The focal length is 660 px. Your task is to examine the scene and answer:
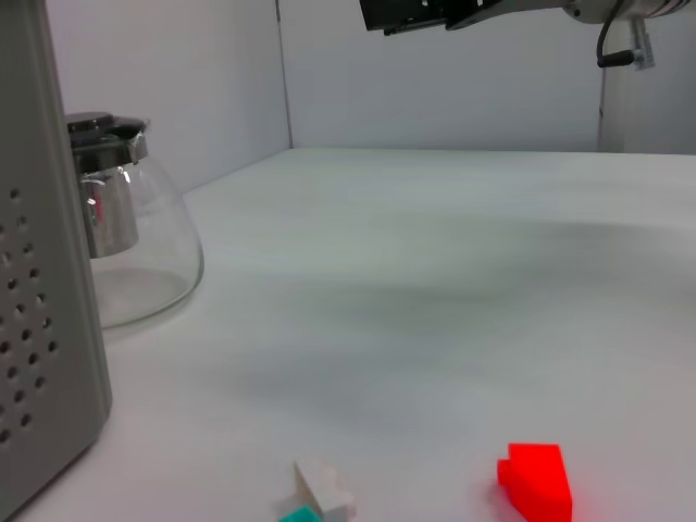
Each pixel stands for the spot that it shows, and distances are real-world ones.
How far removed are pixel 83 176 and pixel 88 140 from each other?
21 millimetres

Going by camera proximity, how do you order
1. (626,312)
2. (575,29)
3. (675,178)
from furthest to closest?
(575,29)
(675,178)
(626,312)

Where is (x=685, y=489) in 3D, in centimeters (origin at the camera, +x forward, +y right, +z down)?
(24.8, 12.8, 8.4)

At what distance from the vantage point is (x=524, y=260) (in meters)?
0.473

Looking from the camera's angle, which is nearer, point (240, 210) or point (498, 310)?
point (498, 310)

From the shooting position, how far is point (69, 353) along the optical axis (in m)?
0.268

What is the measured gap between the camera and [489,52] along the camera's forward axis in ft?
2.643

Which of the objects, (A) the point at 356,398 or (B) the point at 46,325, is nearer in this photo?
(B) the point at 46,325

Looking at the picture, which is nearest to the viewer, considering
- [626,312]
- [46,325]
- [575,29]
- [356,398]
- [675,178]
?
[46,325]

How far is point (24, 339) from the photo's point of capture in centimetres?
24.9

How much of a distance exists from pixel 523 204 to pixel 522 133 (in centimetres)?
25.5

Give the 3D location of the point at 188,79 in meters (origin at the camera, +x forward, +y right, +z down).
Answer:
(0.722, -0.165, -0.201)

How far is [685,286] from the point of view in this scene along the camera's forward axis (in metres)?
0.415

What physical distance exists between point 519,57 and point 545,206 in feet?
0.935

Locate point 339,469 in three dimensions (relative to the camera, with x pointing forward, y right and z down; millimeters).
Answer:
(273, 0, 84)

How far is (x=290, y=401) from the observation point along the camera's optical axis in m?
0.323

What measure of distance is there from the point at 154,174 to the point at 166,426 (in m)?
0.177

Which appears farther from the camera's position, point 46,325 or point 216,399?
point 216,399

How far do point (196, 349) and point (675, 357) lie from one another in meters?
0.256

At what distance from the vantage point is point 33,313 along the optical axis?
0.819ft

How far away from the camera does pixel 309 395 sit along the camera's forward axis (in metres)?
0.327

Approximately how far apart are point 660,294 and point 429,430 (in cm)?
20.1

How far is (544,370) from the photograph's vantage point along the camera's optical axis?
1.096 ft
